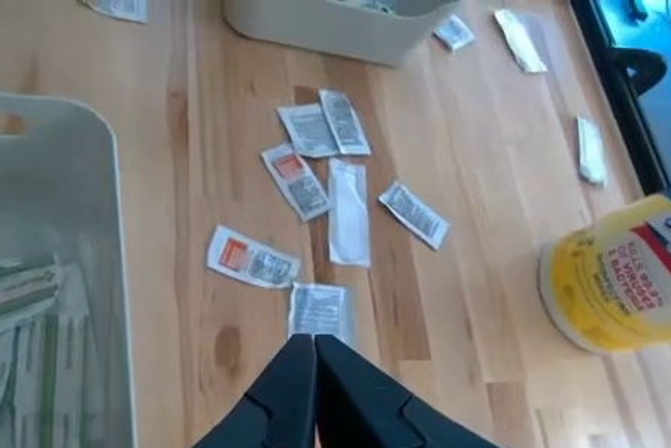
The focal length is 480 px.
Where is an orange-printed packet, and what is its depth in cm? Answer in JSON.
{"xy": [242, 259], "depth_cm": 32.9}
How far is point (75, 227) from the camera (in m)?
0.293
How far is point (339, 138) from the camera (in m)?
0.396
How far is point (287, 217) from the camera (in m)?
0.354
